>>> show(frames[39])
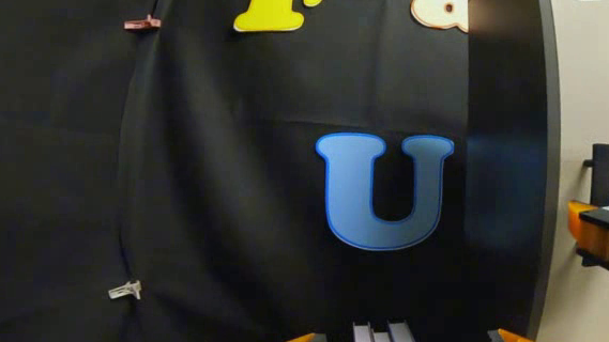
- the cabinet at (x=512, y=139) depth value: 38 cm
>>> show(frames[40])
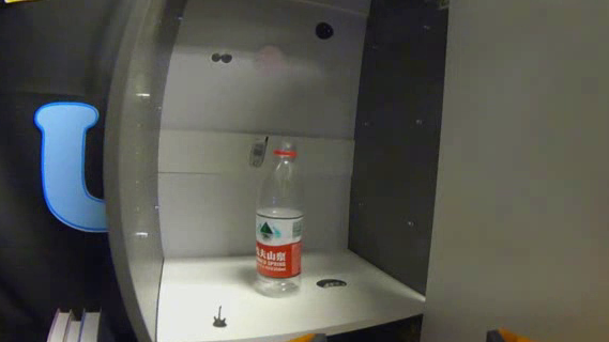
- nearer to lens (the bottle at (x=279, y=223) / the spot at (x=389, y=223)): the bottle at (x=279, y=223)
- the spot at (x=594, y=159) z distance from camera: 20 cm
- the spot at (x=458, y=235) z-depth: 36 cm
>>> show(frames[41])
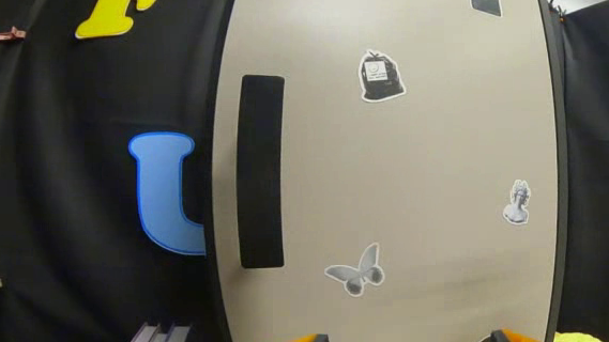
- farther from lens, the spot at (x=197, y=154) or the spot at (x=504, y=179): the spot at (x=197, y=154)
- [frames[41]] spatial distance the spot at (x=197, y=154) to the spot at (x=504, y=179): 62 cm
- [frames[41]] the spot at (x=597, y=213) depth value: 85 cm
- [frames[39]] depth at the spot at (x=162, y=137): 78 cm
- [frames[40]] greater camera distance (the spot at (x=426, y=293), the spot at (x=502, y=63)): the spot at (x=426, y=293)
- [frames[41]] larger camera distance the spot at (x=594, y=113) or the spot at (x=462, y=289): the spot at (x=594, y=113)
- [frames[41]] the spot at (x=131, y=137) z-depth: 72 cm
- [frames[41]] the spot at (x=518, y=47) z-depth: 32 cm
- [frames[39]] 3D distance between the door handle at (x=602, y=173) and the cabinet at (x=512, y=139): 15 cm
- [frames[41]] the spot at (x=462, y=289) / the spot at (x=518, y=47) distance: 32 cm
